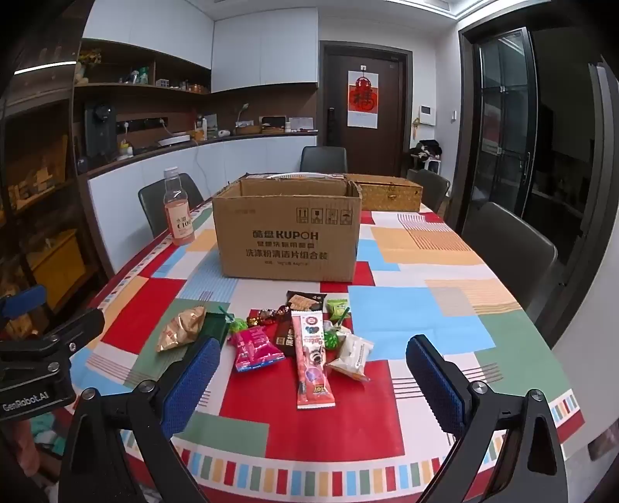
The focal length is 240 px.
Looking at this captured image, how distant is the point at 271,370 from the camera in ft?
0.850

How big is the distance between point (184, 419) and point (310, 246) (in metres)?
0.321

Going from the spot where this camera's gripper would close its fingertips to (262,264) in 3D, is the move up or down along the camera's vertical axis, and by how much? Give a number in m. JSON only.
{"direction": "up", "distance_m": 0.040}

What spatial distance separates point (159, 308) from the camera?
13.26 inches

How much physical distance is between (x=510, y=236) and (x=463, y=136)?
1579 mm

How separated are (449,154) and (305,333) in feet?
7.469

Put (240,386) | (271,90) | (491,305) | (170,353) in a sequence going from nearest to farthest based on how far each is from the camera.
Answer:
(240,386)
(170,353)
(491,305)
(271,90)

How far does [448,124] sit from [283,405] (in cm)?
246.8

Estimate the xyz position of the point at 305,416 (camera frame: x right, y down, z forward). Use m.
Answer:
(-0.008, 0.153, 0.209)

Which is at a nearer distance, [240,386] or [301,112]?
[240,386]

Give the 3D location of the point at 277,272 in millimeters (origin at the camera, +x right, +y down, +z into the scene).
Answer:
(-60, 10, 400)

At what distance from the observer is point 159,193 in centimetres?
86.0

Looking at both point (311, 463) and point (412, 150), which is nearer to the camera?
point (311, 463)

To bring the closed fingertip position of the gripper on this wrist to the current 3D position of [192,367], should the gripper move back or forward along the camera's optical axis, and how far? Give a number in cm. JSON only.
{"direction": "back", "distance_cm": 5.1}

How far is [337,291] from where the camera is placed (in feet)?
1.276

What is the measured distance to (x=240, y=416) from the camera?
204mm

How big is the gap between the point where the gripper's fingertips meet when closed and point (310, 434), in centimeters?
14.2

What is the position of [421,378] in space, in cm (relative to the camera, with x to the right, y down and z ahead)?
(4.8, 4.9, 8.9)

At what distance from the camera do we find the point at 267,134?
75.92 inches

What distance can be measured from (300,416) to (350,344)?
0.099 metres

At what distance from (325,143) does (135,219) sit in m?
2.012

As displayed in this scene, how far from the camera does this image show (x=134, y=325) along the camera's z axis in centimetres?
29.7

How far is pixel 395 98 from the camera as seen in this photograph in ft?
6.623

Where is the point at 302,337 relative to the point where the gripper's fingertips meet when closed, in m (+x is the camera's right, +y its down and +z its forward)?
(-0.014, 0.046, 0.143)

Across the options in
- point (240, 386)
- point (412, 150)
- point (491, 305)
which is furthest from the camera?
point (412, 150)

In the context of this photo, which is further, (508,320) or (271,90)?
(271,90)

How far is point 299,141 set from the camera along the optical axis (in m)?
1.949
